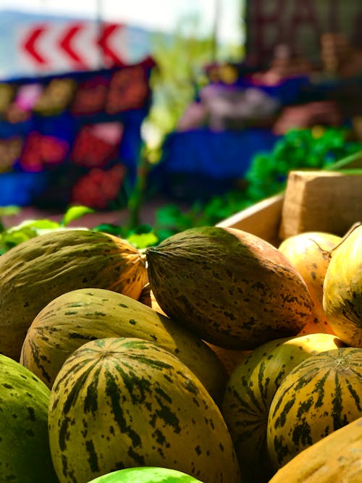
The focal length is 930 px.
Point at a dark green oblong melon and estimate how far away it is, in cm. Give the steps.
Position in the image: (228, 286)
Opposite edges: (147, 257), (309, 316)
Size in the image = sqrt((309 - 147)^2 + (316 - 257)^2) = 172 px
True size ≈ 23.9 cm
Depth = focal length * true size / size in the image = 930 * 23.9 / 172 = 129.2 cm
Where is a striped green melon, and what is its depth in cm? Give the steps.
Position in the image: (114, 323)
Opposite edges: (32, 323), (220, 360)
Size in the image = sqrt((220 - 32)^2 + (360 - 323)^2) = 192 px
True size ≈ 25.8 cm
Depth = focal length * true size / size in the image = 930 * 25.8 / 192 = 125.0 cm
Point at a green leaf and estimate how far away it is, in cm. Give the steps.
Position in the image: (74, 213)
Opposite edges: (60, 221), (90, 208)
Size in the image = sqrt((90 - 60)^2 + (221 - 208)^2) = 33 px
True size ≈ 6.1 cm
Depth = focal length * true size / size in the image = 930 * 6.1 / 33 = 171.9 cm
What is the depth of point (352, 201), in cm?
157.5
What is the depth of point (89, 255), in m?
1.33
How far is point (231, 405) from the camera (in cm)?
125.2
